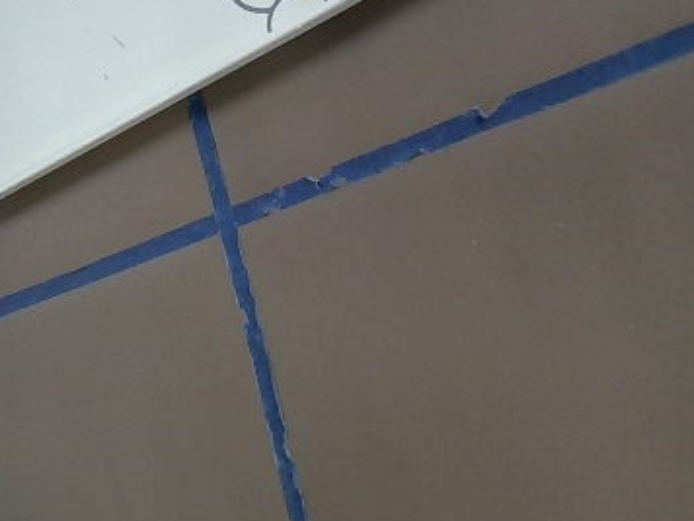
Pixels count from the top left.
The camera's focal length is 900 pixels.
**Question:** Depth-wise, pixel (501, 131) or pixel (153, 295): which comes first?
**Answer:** pixel (501, 131)

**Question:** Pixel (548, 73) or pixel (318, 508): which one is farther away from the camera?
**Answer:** pixel (318, 508)

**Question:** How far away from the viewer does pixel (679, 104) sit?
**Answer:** 316 mm

